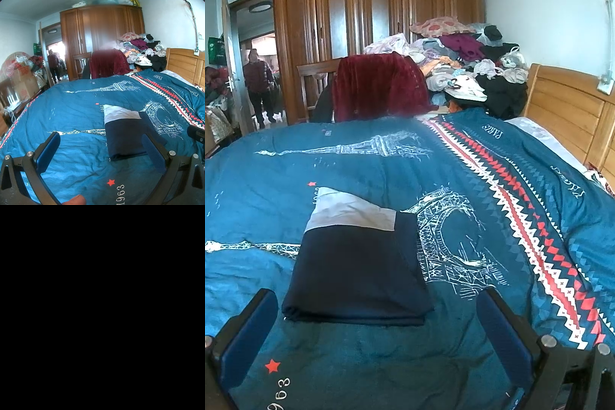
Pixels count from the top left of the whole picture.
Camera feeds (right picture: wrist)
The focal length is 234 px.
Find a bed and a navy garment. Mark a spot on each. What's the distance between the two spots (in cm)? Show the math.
Bed: pixel (227, 260), depth ≈ 44.0 cm
Navy garment: pixel (356, 275), depth ≈ 40.3 cm
Offset in the image plane ≈ 29.5 cm
Depth offset = 44.0 − 40.3 = 3.7 cm
Straight-line distance = √(offset in the image plane² + depth offset²) = √(29.5² + 3.7²) = 29.7 cm
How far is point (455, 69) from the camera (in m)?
1.270
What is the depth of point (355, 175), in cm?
70.1
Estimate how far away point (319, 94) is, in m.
1.811
